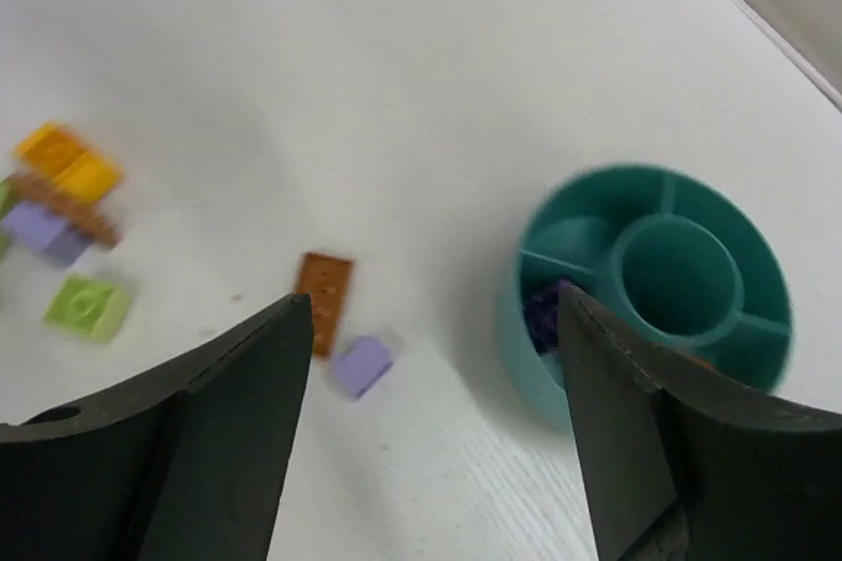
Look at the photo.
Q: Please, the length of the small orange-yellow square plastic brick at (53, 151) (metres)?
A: 0.059
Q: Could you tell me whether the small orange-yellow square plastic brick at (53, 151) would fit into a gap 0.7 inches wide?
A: nope
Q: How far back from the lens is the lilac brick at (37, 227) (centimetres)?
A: 33.8
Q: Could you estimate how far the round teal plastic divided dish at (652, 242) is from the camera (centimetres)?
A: 30.3
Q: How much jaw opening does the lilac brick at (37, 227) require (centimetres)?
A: 2.3
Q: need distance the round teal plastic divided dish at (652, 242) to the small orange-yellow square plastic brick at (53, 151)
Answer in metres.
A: 0.373
